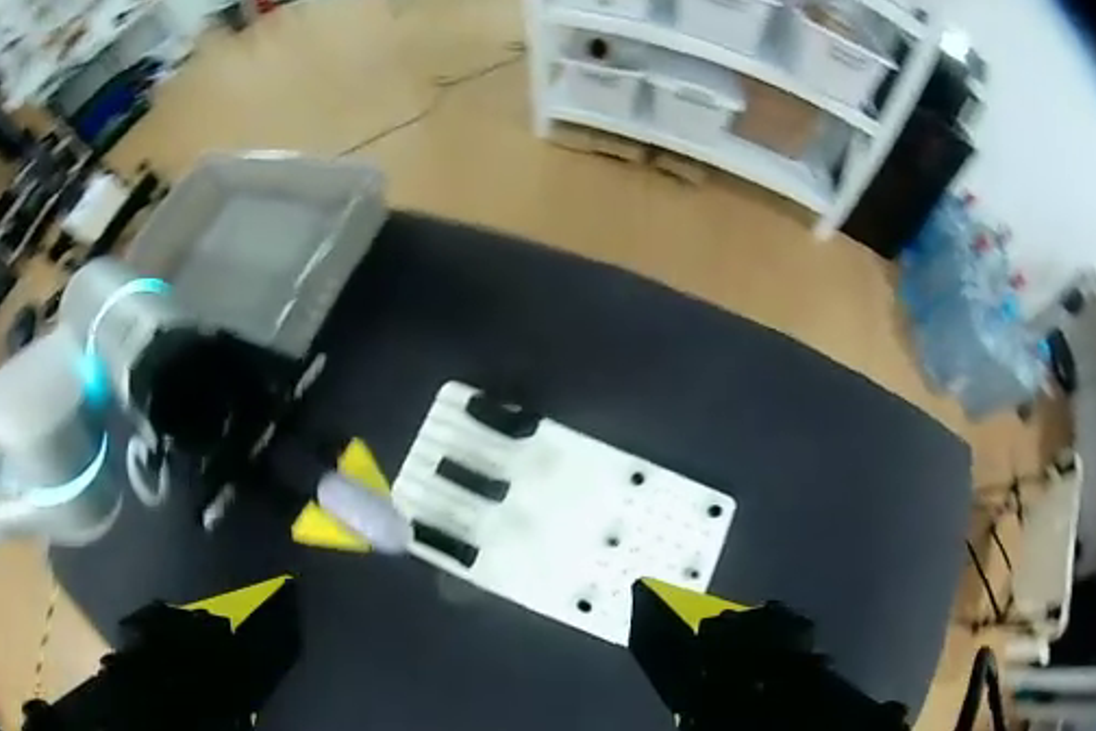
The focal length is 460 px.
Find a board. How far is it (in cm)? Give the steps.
Position in the image: (577, 529)
Edge pixels: (520, 606), (591, 438)
Span in the image = √((591 − 520)² + (606 − 438)²) = 182 px
Physical span ≈ 16.1 cm
Distance = focal length × physical span / span in the image = 460 × 16.1 / 182 = 40.7 cm
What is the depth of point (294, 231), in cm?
53.4
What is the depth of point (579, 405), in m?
0.422
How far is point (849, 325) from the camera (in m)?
1.179
